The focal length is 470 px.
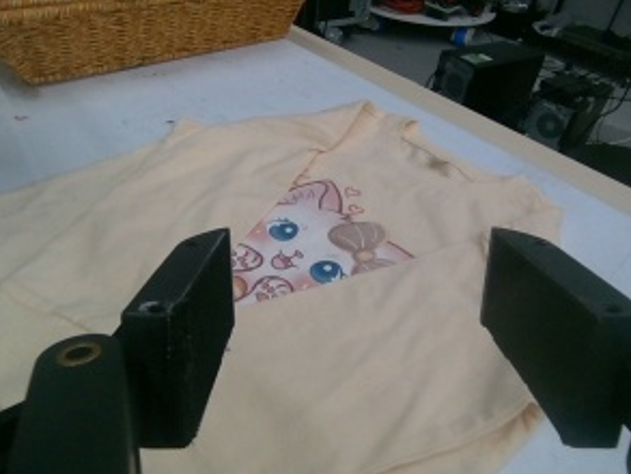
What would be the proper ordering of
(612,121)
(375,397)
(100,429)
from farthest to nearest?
(612,121)
(375,397)
(100,429)

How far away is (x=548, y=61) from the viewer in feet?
8.721

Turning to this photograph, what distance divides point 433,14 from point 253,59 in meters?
2.441

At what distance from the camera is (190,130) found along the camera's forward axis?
0.438 m

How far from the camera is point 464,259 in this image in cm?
33.3

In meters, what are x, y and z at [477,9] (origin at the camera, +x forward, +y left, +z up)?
(2.751, -0.955, 1.345)

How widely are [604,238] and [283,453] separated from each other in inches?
11.94

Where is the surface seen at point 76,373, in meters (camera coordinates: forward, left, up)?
(0.060, 0.031, -0.018)

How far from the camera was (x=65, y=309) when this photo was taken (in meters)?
0.271

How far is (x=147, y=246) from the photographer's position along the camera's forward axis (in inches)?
12.47

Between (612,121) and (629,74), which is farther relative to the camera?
(629,74)

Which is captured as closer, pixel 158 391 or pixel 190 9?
pixel 158 391

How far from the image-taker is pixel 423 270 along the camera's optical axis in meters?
0.321

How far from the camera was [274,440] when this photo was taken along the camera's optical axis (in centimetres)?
22.4

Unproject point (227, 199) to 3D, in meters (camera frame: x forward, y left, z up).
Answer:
(0.364, 0.069, 0.029)

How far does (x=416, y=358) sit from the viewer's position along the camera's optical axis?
0.874ft

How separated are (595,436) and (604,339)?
0.017 meters

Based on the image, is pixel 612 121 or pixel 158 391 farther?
pixel 612 121

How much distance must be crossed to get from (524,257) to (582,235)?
33.1 centimetres

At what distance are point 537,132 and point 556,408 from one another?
1.626 metres

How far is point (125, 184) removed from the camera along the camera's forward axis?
367 mm

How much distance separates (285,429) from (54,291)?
0.535 ft

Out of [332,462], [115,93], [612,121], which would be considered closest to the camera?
[332,462]
